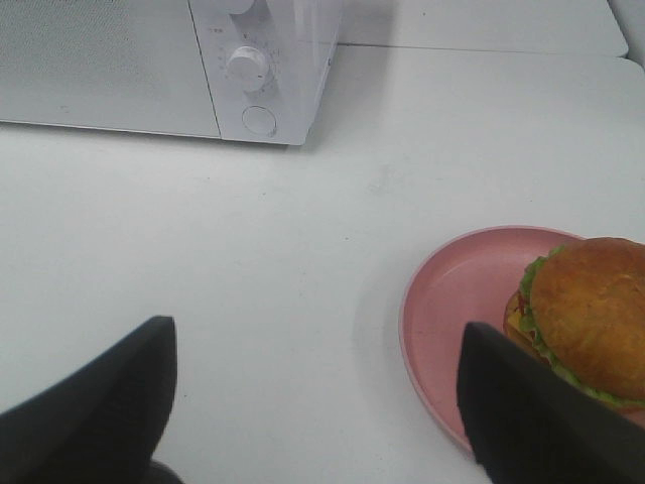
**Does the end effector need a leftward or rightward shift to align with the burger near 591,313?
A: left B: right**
B: right

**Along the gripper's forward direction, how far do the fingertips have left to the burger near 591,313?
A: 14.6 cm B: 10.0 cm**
A: 14.6 cm

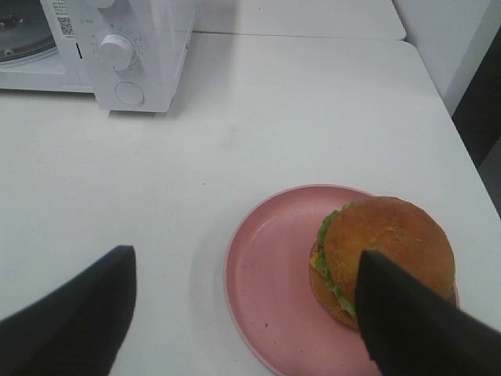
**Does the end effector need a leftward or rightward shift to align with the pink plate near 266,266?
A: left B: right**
B: right

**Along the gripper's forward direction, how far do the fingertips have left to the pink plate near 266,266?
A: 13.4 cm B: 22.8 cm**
B: 22.8 cm

